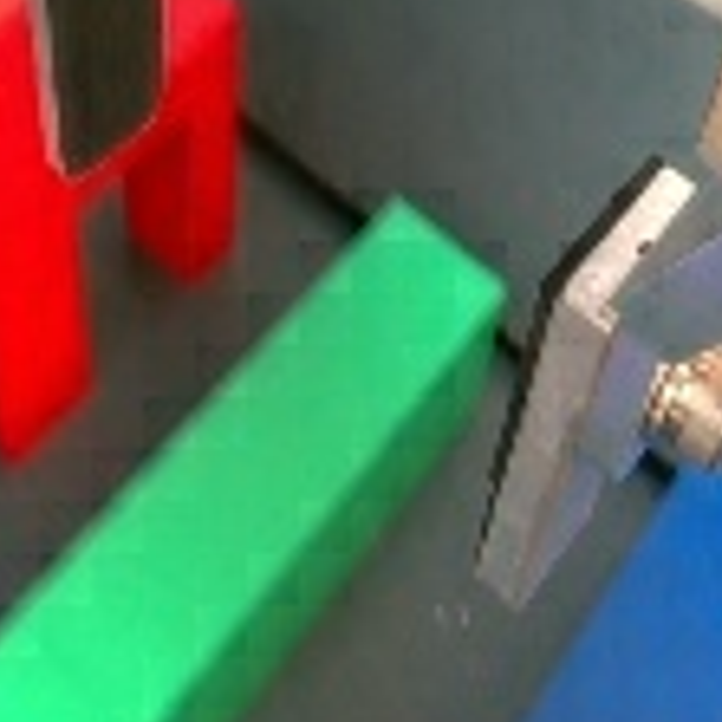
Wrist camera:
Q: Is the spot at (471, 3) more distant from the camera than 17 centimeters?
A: Yes.
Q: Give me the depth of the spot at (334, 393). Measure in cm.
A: Approx. 25.6 centimeters.
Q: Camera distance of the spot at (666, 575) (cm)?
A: Approx. 24.0 centimeters.
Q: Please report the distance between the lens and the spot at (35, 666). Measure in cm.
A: Approx. 20.7 centimeters.
